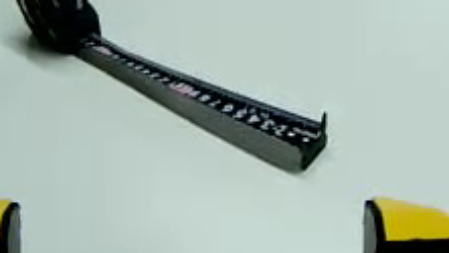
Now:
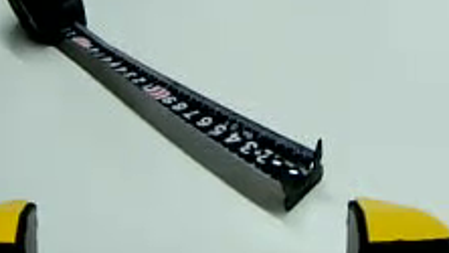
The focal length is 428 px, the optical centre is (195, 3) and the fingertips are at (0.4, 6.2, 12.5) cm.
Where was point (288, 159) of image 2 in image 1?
[301, 130]
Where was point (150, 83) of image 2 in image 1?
[174, 82]
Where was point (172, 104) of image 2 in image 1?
[198, 96]
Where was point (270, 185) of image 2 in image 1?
[287, 151]
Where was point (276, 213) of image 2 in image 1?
[293, 172]
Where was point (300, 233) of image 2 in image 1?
[315, 185]
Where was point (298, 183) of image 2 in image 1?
[310, 147]
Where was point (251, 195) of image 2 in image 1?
[272, 160]
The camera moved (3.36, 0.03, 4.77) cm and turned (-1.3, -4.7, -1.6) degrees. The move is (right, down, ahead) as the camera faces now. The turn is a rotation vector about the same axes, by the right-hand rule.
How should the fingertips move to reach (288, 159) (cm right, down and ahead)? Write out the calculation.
Same point in image 1: (301, 130)
Lens distortion: large, but it has little effect on this depth
With the camera's turn undone = (301, 130) rotated by (1.3, 4.7, 1.6) degrees = (335, 126)
Shift in x = 335 - 288 = 47 px
Pixels from centre = 335 - 195 = 140 px
Depth = (focal length * move right - pixels from centre * move ahead) / shift = (428 * 3.36 - 140 * 4.77) / 47 = (1438.08 - 667.8) / 47 = 770.28 / 47 = 16.4 cm
Right of the camera ≈ 3.8 cm
Down from the camera ≈ 6.4 cm
From the fingertips = (right, down, depth) - fingertips = (3.8, 6.4, 16.4) - (0.4, 6.2, 12.5) = (3.4, 0.2, 3.9) cm
Would the fingertips close on that exact spot? no
